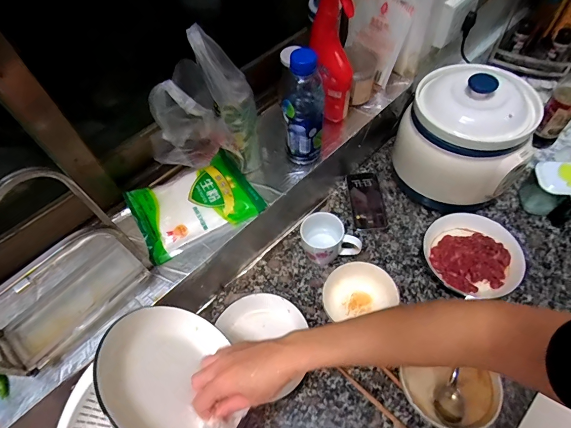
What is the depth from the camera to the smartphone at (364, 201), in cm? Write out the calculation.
Edges: (361, 172), (372, 229)
Real span across the line of sight ≈ 12.6 cm
Apparent span = sqrt((372 - 361)^2 + (229 - 172)^2) = 58 px
Focal length ≈ 340 px
Depth = focal length * real span / apparent span = 340 * 12.6 / 58 = 73.9 cm
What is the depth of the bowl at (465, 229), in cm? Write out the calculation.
Edges: (423, 255), (524, 255)
Real span across the line of sight ≈ 19.1 cm
Apparent span = 524 - 423 = 101 px
Depth = focal length * real span / apparent span = 340 * 19.1 / 101 = 64.3 cm
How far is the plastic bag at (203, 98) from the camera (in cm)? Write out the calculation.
Edges: (197, 23), (197, 168)
Real span across the line of sight ≈ 23.5 cm
Apparent span = 168 - 23 = 145 px
Depth = focal length * real span / apparent span = 340 * 23.5 / 145 = 55.1 cm
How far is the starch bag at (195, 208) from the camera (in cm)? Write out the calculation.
Edges: (141, 232), (247, 179)
Real span across the line of sight ≈ 21.2 cm
Apparent span = sqrt((247 - 141)^2 + (232 - 179)^2) = 119 px
Depth = focal length * real span / apparent span = 340 * 21.2 / 119 = 60.6 cm
